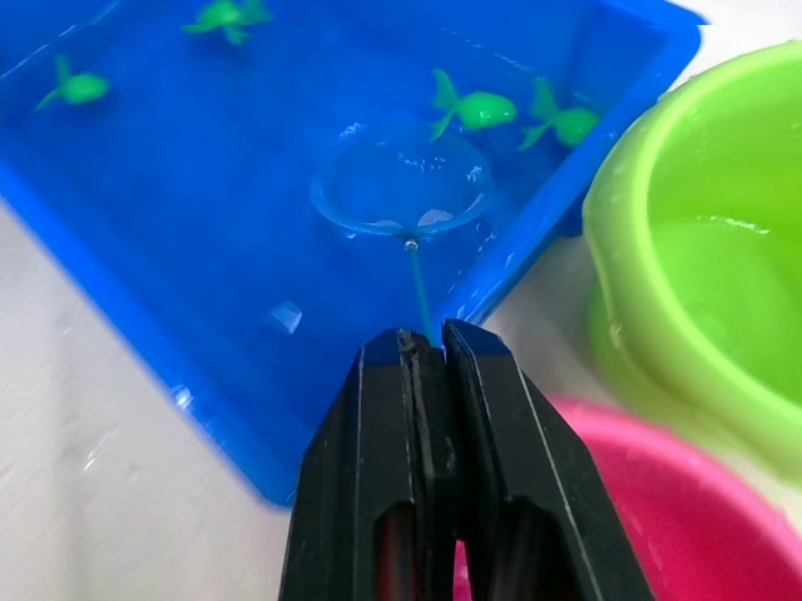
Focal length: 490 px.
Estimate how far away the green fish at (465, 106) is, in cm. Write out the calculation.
Physical size ~ 3.6 cm
Edge pixels: (434, 105), (515, 108)
Size in the image = sqrt((515 - 434)**2 + (108 - 105)**2) = 81 px
Distance = focal length * physical size / size in the image = 490 * 3.6 / 81 = 21.8 cm
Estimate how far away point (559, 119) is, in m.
0.211
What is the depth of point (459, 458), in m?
0.065
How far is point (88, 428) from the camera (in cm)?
21.5
